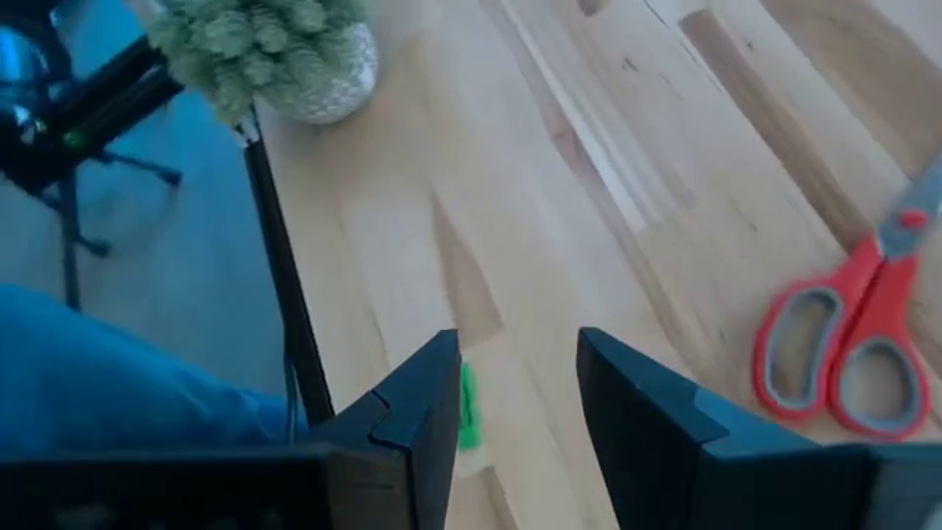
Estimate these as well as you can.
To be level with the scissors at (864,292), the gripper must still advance 0.120 meters.
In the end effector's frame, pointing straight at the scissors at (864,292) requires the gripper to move down.
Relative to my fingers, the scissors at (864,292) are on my right.
